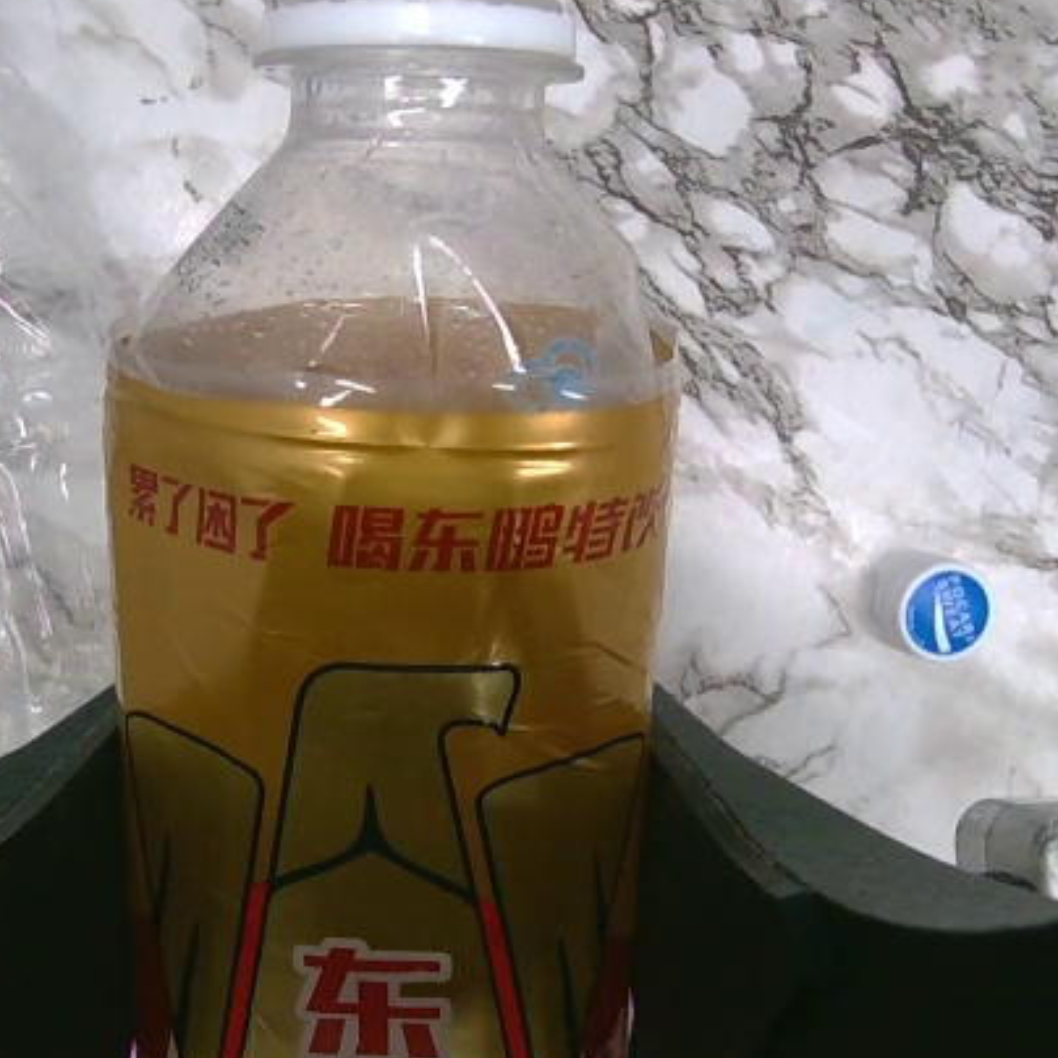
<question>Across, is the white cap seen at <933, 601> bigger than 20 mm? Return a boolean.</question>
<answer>True</answer>
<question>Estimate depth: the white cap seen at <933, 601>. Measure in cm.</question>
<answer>29 cm</answer>
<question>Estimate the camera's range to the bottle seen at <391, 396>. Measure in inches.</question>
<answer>4 in</answer>
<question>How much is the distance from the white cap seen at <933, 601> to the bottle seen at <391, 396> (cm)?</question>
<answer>24 cm</answer>
